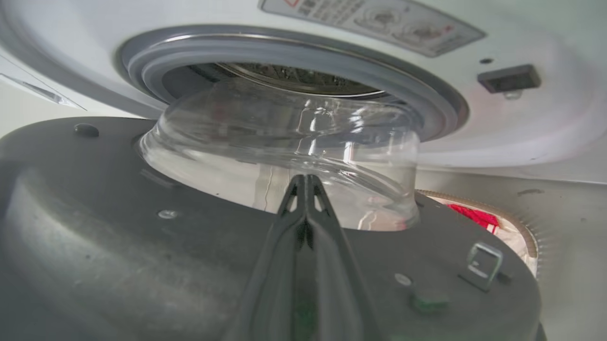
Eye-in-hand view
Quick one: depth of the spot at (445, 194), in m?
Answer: approx. 0.463 m
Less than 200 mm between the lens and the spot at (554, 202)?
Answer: no
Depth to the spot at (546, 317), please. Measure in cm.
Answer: approx. 40.1 cm
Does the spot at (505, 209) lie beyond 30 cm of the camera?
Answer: yes
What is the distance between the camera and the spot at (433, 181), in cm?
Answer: approx. 48.4 cm
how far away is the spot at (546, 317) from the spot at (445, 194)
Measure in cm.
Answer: approx. 29.0 cm
